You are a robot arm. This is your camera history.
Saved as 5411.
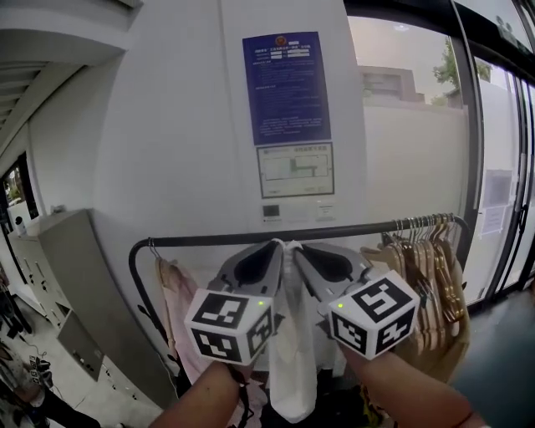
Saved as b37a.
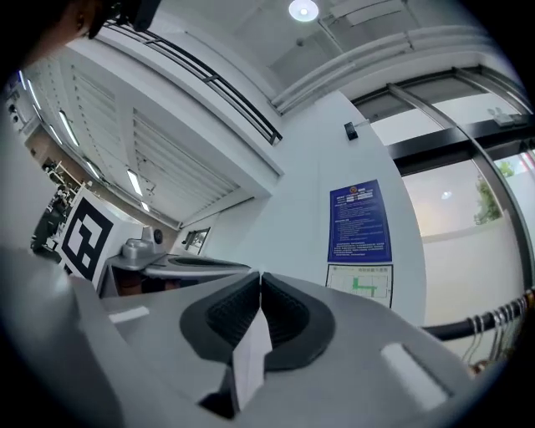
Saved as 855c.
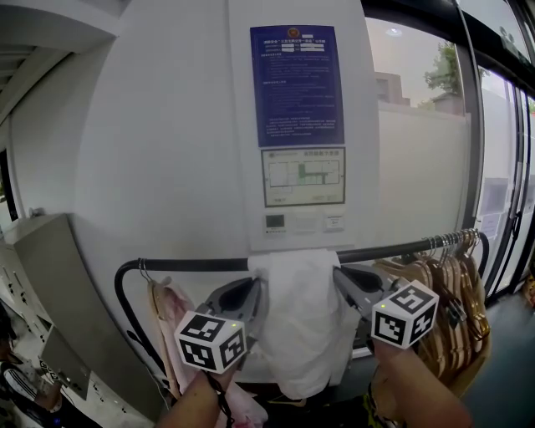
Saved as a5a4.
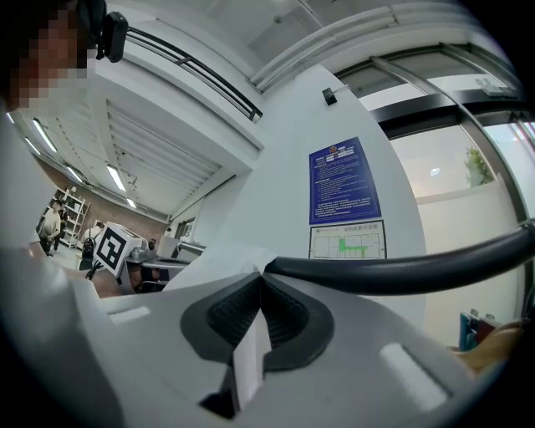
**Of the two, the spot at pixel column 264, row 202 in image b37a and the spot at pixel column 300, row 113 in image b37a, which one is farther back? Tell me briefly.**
the spot at pixel column 300, row 113 in image b37a

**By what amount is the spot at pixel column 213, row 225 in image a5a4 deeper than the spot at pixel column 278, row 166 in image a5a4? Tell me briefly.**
Approximately 45 cm.

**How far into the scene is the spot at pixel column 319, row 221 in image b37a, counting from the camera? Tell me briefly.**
74 cm, roughly.

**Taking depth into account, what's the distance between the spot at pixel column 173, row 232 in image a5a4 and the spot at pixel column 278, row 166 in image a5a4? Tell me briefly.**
Estimated: 525 cm.

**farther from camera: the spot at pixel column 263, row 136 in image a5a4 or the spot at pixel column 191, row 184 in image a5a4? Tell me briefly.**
The spot at pixel column 191, row 184 in image a5a4 is more distant.

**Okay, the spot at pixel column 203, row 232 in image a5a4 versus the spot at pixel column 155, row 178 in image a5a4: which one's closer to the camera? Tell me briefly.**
The spot at pixel column 203, row 232 in image a5a4, I think.

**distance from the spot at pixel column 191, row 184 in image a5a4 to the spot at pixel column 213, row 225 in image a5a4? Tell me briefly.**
Just about 137 cm.

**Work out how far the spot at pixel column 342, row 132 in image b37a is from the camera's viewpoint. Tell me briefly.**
Somewhere near 99 cm.

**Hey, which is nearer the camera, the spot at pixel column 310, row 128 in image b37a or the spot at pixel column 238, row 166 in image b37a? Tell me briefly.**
The spot at pixel column 238, row 166 in image b37a, by the look of it.

